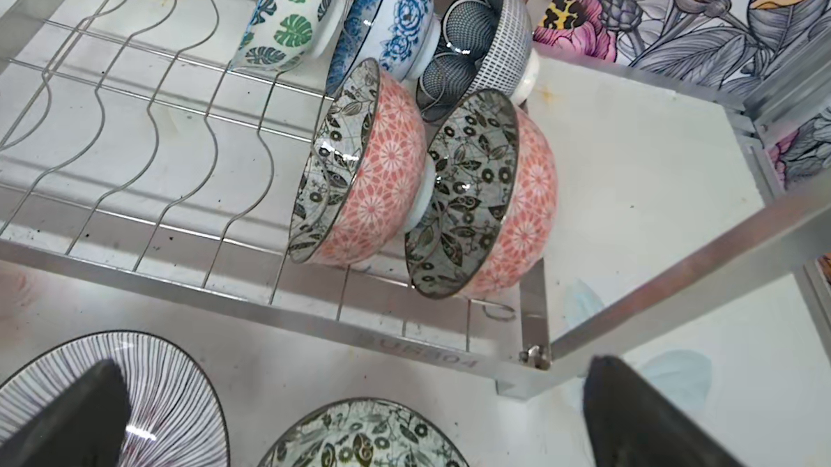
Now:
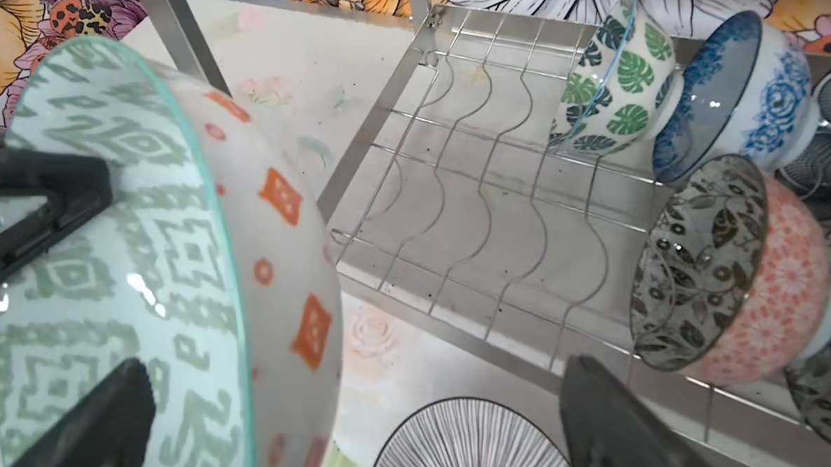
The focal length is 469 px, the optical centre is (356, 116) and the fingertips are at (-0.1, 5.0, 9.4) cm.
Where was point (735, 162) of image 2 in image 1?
[371, 66]
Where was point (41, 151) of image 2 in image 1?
out of view
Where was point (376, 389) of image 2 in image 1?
[0, 360]
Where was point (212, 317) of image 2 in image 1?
out of view
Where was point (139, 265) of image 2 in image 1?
out of view
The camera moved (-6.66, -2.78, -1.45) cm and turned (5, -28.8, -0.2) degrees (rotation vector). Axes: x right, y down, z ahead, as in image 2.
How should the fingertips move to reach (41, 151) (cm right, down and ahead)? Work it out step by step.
Match in image 1: out of view, so can't triangulate
Depth by eye ~ 13.4 cm
Right of the camera = (x - centre x) * depth / focal length = (41 - 356) * 13.4 / 469 = -9.0 cm
Down from the camera = (y - centre y) * depth / focal length = (151 - 116) * 13.4 / 469 = 1.0 cm
From the fingertips = (right, down, depth) - fingertips = (-9.0, 1.0, 13.4) - (-0.1, 5.0, 9.4) = (-8.9, -4.0, 4.0) cm
Is that point where the fingertips would close? no
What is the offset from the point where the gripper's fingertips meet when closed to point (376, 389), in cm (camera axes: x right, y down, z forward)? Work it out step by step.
Match in image 1: (0, 360)
Lens distortion: small
Without the rotation = (0, 360) rotated by (-5, 28.8, 0.2) degrees = (279, 358)
Shift in x = 279 - 376 = -97 px
Pixels from centre = 279 - 356 = -77 px
Depth = (focal length * move right - pixels from centre * move ahead) / shift = (469 * (-6.66) - (-77) * (-1.45)) / (-97) = (-3123.54 - 111.65) / (-97) = -3235.19 / (-97) = 33.4 cm
Right of the camera ~ 1.5 cm
Down from the camera ~ 18.2 cm
From the fingertips = (right, down, depth) - fingertips = (1.5, 18.2, 33.4) - (-0.1, 5.0, 9.4) = (1.6, 13.2, 24.0) cm
Is that point where the fingertips would close? no
